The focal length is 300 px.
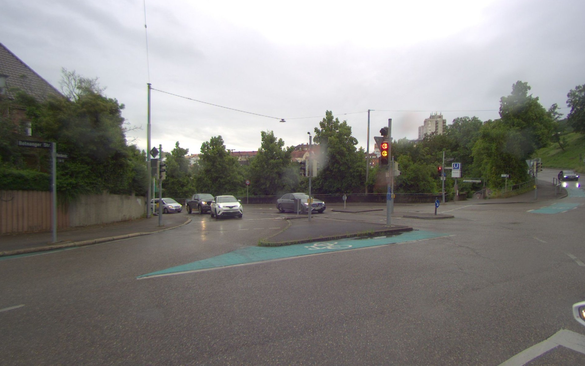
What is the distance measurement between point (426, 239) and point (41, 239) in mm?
11659

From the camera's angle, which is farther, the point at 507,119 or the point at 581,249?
the point at 507,119

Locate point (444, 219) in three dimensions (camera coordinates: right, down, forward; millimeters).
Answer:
(6767, 1580, 13389)

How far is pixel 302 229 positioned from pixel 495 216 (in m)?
9.80

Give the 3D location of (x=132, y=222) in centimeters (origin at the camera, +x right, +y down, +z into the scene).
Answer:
(-803, 192, 1520)

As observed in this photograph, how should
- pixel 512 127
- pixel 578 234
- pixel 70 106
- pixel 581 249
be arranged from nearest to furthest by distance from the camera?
pixel 581 249
pixel 578 234
pixel 70 106
pixel 512 127

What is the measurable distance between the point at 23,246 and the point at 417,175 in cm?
2876

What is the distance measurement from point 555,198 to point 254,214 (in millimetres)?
23561

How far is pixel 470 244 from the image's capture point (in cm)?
793

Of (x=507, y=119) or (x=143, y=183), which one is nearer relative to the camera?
(x=143, y=183)

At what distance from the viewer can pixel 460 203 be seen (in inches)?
895

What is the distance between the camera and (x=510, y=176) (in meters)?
31.2

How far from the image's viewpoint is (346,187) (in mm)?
33957

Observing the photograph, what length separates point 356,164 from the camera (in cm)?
3236

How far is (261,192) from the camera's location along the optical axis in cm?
4123

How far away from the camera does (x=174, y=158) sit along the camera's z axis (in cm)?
4946

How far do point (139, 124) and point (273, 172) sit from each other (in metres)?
22.4

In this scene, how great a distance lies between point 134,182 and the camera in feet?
60.8

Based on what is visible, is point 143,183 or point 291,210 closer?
point 143,183

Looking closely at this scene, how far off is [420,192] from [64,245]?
28.5m

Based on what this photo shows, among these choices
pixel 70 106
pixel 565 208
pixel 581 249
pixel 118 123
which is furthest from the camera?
pixel 565 208

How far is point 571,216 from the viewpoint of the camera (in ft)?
43.8

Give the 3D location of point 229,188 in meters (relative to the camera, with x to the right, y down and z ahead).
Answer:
(-9.43, 0.79, 45.09)
